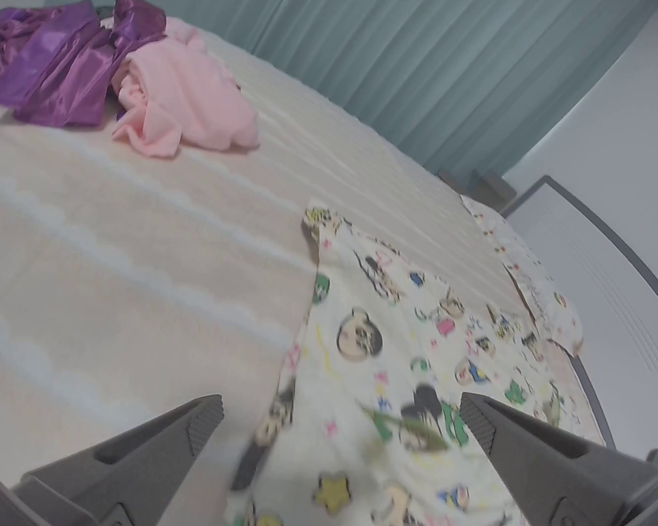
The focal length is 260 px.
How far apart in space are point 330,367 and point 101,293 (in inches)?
5.84

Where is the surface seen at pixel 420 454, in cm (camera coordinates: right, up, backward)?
(6.6, -14.0, -15.4)

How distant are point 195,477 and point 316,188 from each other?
322 millimetres

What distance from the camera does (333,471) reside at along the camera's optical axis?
119 millimetres

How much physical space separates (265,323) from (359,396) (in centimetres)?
8.0

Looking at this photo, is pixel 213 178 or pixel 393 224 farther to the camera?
pixel 393 224

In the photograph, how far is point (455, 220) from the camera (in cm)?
76.5

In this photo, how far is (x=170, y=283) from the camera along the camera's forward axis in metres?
0.145

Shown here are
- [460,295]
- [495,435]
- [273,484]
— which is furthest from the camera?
[460,295]

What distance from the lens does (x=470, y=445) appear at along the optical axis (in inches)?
7.20

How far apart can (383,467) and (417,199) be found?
0.607 metres

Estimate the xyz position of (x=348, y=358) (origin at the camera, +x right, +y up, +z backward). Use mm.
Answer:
(14, -69, -179)

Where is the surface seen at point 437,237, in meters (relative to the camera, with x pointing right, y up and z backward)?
(0.227, 0.054, -0.513)

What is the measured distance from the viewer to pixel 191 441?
0.228ft

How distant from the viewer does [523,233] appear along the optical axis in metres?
1.138

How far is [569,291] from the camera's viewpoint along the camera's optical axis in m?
0.821

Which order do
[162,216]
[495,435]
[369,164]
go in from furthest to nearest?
[369,164] → [162,216] → [495,435]

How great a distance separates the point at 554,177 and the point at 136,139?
174.3cm

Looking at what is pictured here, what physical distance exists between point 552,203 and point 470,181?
23.14 inches

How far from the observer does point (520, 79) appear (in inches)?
41.23

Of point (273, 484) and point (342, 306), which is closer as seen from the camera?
point (273, 484)

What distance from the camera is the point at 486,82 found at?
3.623 ft

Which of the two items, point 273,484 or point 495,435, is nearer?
point 495,435
